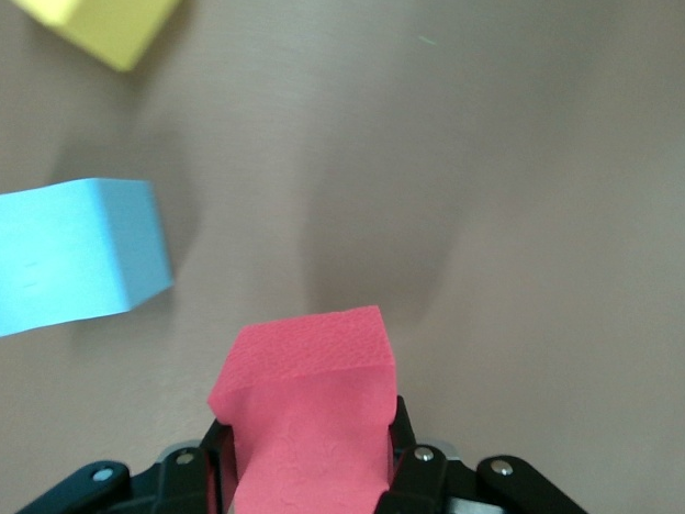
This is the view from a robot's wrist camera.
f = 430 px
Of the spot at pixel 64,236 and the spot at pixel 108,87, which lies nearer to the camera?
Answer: spot at pixel 64,236
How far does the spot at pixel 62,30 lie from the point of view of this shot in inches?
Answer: 6.7
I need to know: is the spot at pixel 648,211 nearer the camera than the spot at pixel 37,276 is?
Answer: No.
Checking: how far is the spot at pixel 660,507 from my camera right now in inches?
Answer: 10.9
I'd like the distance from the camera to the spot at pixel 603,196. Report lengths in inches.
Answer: 9.6
